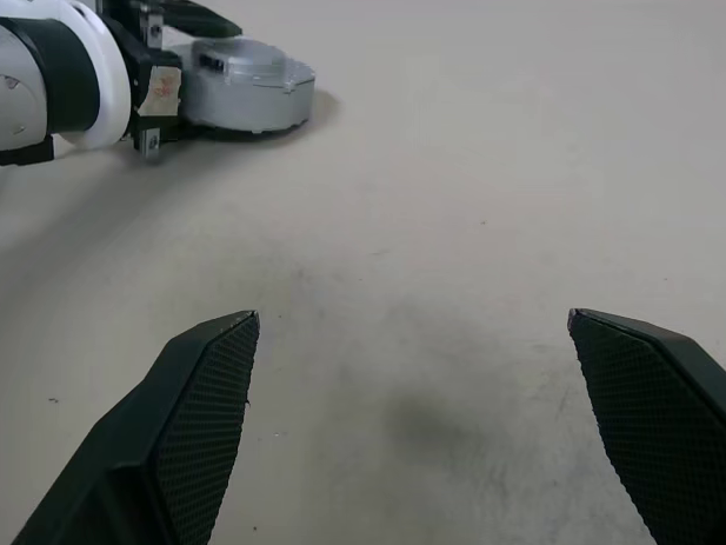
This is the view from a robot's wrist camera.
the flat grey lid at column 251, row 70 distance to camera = 249 mm
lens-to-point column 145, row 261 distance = 212 mm
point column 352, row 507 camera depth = 128 mm
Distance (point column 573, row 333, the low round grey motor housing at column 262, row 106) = 218 mm
